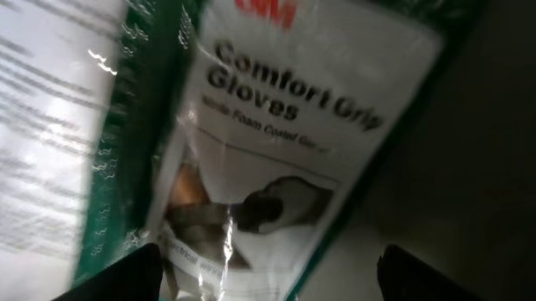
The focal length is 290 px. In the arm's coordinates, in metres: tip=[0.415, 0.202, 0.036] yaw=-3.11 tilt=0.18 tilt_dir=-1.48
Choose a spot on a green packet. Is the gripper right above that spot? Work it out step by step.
Green packet: at (272, 89)
Spot straight below the gripper: (265, 245)
Error right in the image ≈ 0.002 m
Error up in the image ≈ 0.055 m
Image right, in the arm's axes = (cos(yaw), sin(yaw)) = (cos(-3.11), sin(-3.11)) = (-1.000, -0.032)
Image up, in the arm's axes = (-sin(yaw), cos(yaw)) = (0.032, -1.000)
Move = error right × image right + error up × image up = 0.002 × (-1.000, -0.032) + 0.055 × (0.032, -1.000) = (0.000, -0.055) m
New position = tip + move = (0.415, 0.202) + (0.000, -0.055) = (0.415, 0.147) m
Distance to move = √(0.000² + (-0.055)²) = 0.055 m
Lined up (within 0.02 m)? 0.055 ≥ 0.02, so no
